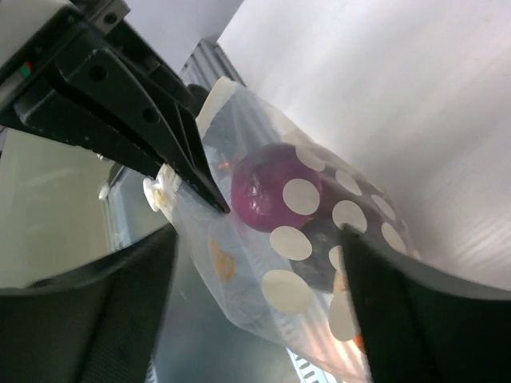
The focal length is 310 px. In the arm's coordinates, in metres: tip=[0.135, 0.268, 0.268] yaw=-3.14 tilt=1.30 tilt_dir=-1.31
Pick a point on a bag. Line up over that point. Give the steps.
Bag: at (319, 272)
Going straight down, the gripper lands at: (421, 262)
Gap right in the image ≈ -0.027 m
Gap up in the image ≈ -0.015 m
Image right, in the arm's axes = (cos(yaw), sin(yaw)) = (cos(-3.14), sin(-3.14)) = (-1.000, -0.002)
Image up, in the arm's axes = (-sin(yaw), cos(yaw)) = (0.002, -1.000)
Move = gap right × image right + gap up × image up = -0.027 × (-1.000, -0.002) + (-0.015) × (0.002, -1.000) = (0.027, 0.015) m
Goal = tip + move = (0.135, 0.268) + (0.027, 0.015) = (0.162, 0.283) m
Length of the move = √(0.027² + 0.015²) = 0.031 m
Lined up before moving (within 0.02 m)? 0.031 ≥ 0.02, so no
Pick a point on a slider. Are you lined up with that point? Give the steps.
Slider: at (160, 192)
Going straight down, the gripper lands at: (421, 262)
Gap right in the image ≈ -0.066 m
Gap up in the image ≈ 0.029 m
Image right, in the arm's axes = (cos(yaw), sin(yaw)) = (cos(-3.14), sin(-3.14)) = (-1.000, -0.002)
Image up, in the arm's axes = (-sin(yaw), cos(yaw)) = (0.002, -1.000)
Move = gap right × image right + gap up × image up = -0.066 × (-1.000, -0.002) + 0.029 × (0.002, -1.000) = (0.066, -0.029) m
Goal = tip + move = (0.135, 0.268) + (0.066, -0.029) = (0.201, 0.239) m
Length of the move = √(0.066² + (-0.029)²) = 0.072 m
Lined up (within 0.02 m)? 0.072 ≥ 0.02, so no
